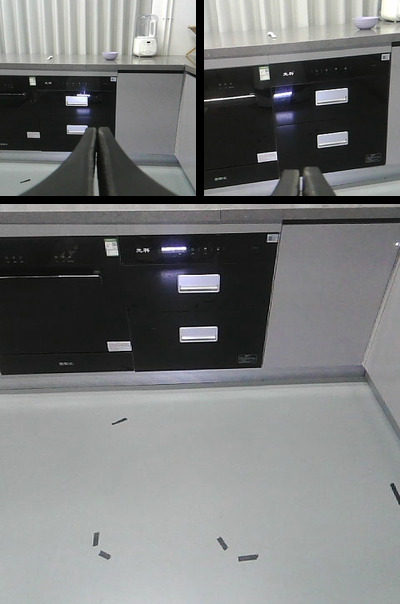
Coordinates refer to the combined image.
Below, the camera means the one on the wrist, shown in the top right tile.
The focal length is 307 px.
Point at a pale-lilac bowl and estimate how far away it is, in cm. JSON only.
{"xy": [365, 22], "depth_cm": 158.3}
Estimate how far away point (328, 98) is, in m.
1.518
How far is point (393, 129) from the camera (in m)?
1.642
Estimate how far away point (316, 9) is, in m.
1.983
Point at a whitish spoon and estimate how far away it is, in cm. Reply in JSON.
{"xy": [271, 35], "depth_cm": 159.3}
